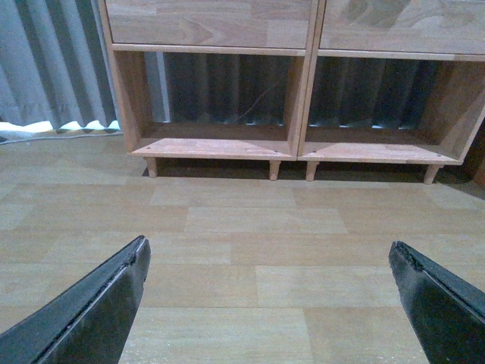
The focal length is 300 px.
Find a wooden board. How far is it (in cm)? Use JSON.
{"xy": [241, 23], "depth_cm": 82.3}
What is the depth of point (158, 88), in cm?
125.8
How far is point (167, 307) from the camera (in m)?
0.700
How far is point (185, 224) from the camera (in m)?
0.950
